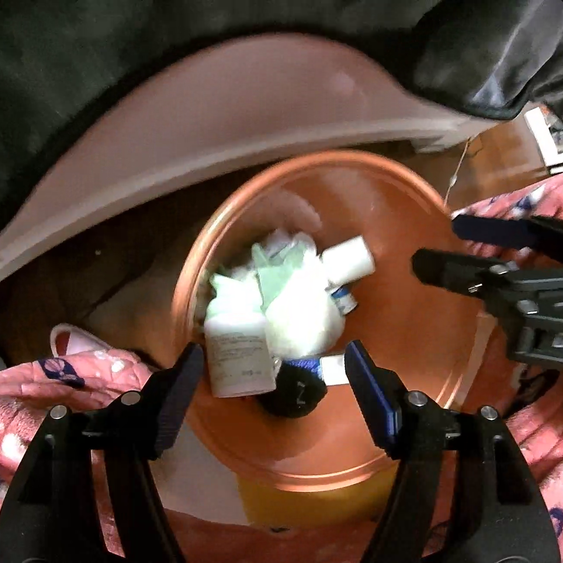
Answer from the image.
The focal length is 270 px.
Splitting the photo down the middle, which half would be wrong to throw away if the part of the orange waste bin at (x=396, y=339) is needed, left or right?

Right

Seen through the back of a slide of this image, which side holds the orange waste bin at (x=396, y=339), left or right?

Left

Seen from the reverse side of a transparent slide of this photo, which side of the white bottle at (x=349, y=262) is the green cap at (x=236, y=294) on: left or right?

Right

If you scatter-plot the objects' pixel coordinates on matplotlib's default y-up axes without inverting them, which of the white bottle at (x=349, y=262) or the black cap at (x=295, y=394) is plotted lower?

The white bottle

